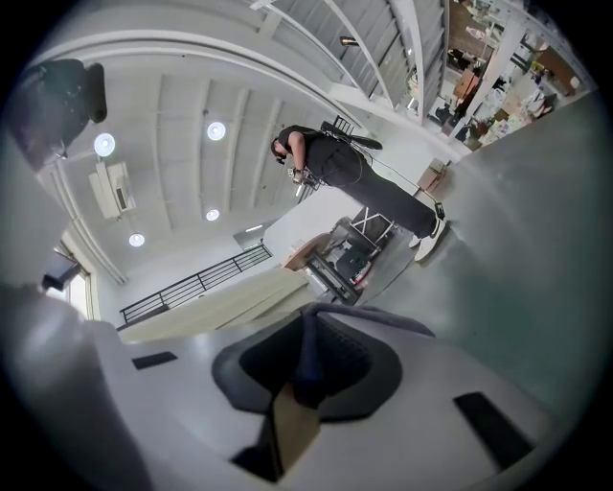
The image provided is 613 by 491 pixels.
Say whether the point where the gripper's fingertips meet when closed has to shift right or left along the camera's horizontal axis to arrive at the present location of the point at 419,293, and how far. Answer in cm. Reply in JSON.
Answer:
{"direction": "right", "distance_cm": 52.5}

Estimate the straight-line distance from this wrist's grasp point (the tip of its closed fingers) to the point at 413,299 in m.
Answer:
0.709

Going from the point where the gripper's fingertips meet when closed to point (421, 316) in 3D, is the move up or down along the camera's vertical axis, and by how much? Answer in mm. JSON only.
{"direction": "down", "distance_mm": 236}

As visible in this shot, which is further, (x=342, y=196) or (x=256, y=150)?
(x=256, y=150)

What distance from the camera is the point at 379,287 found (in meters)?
1.105

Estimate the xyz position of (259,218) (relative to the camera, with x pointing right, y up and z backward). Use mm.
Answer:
(-2663, 1208, -7685)

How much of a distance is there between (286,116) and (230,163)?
3.043 meters

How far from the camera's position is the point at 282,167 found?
6920 millimetres

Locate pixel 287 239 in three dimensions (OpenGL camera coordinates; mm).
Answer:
(-716, 29, -5242)

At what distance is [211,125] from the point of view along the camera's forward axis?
2816 millimetres

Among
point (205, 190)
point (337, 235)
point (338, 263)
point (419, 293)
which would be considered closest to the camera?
point (419, 293)

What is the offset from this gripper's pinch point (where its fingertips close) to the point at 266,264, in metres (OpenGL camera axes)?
(-1.744, -0.989, -5.934)

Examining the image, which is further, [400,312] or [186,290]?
[186,290]

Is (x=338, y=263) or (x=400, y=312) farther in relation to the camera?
(x=338, y=263)

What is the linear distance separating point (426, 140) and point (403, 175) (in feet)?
11.332

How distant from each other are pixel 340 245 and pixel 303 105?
630.3 centimetres

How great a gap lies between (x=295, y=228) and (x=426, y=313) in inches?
178.67

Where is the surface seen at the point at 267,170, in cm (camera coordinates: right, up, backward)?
(-193.6, 341.0, -651.8)

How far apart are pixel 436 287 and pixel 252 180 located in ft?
24.336

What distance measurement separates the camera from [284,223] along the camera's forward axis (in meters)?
5.105

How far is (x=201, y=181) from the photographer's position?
4.700m

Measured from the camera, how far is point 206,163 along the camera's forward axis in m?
4.379

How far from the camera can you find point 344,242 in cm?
235.5

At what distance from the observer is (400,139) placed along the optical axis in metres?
3.865

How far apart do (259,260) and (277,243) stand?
1.258m

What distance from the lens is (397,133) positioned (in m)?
3.842

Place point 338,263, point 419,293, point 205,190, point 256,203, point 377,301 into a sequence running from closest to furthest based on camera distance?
point 419,293 → point 377,301 → point 338,263 → point 205,190 → point 256,203
